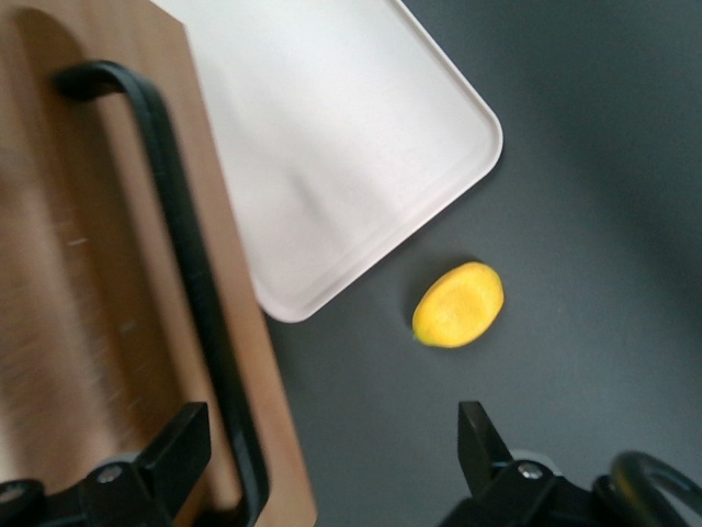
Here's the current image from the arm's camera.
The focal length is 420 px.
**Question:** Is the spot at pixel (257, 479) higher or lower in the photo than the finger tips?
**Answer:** lower

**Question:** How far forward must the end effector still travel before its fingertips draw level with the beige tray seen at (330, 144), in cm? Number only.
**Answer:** 24.2

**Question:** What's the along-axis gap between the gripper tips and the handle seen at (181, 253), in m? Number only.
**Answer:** 0.005

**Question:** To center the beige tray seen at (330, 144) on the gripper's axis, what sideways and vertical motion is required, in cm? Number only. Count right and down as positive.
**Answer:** (-1.4, -13.0)

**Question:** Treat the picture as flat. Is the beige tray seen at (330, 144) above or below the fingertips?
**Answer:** above

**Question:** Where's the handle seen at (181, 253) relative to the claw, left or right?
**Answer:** left

